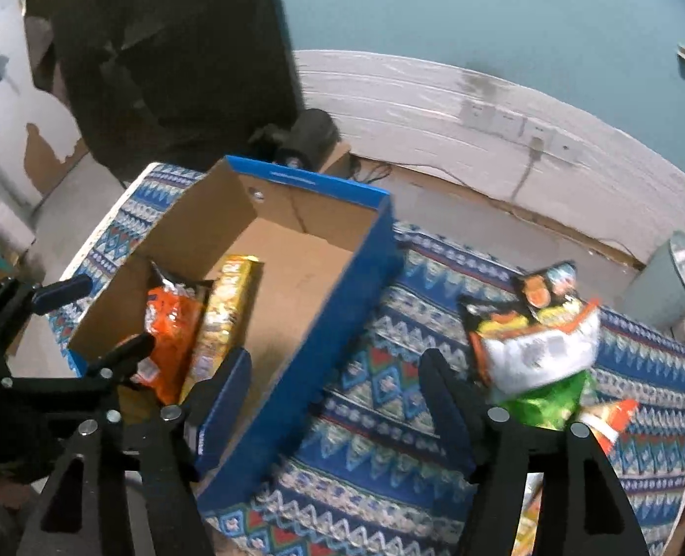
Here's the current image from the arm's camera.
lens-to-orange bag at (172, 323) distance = 266 mm.
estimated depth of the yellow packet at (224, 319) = 306 mm.
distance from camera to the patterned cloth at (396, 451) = 259 mm.
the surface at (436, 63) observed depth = 592 mm.
